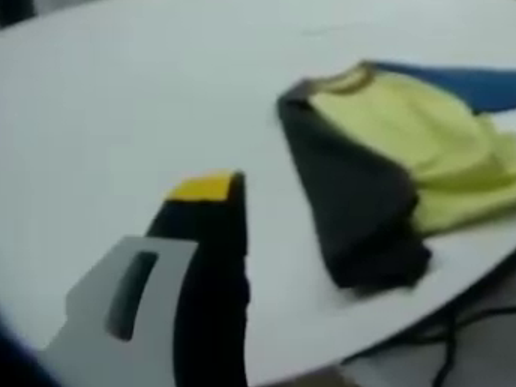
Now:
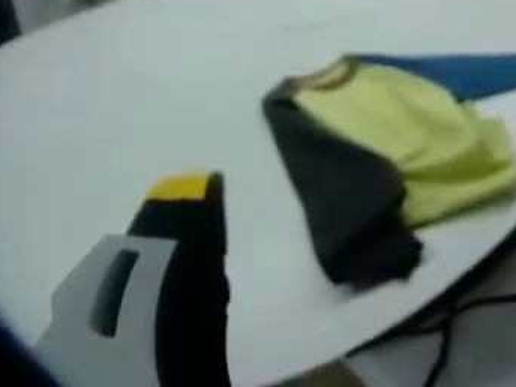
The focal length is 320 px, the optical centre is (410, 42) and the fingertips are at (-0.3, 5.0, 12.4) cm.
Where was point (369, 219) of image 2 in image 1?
[379, 225]
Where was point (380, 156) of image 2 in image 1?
[393, 163]
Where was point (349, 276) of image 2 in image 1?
[355, 281]
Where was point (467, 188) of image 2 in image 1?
[479, 199]
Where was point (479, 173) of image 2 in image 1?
[491, 185]
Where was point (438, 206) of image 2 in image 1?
[449, 215]
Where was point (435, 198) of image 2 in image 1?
[447, 208]
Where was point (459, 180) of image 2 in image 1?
[471, 191]
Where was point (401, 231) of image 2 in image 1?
[411, 239]
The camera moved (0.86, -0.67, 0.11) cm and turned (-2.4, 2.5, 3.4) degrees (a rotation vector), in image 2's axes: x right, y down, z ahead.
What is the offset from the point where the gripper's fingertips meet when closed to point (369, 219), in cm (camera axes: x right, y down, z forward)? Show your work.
In image 1: (379, 225)
Lens distortion: too large to triangulate
Depth ≈ 26.5 cm
Right of the camera ≈ -3.8 cm
Down from the camera ≈ 16.6 cm
From the fingertips = (right, down, depth) − fingertips = (-3.8, 16.6, 26.5) − (-0.3, 5.0, 12.4) = (-3.5, 11.6, 14.1) cm
Would the fingertips close on that exact spot? no
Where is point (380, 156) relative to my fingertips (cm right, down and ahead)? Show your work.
In image 1: (393, 163)
Lens distortion: small
Corrected for the turn = (393, 163) rotated by (2.4, -2.5, -3.4) degrees = (386, 149)
Disparity in y = 149 − 156 = -7 px, too small to triangulate
Depth ≈ 35.6 cm
Right of the camera ≈ -3.5 cm
Down from the camera ≈ 13.4 cm
From the fingertips = (right, down, depth) − fingertips = (-3.5, 13.4, 35.6) − (-0.3, 5.0, 12.4) = (-3.2, 8.4, 23.2) cm
Would the fingertips close on that exact spot? no
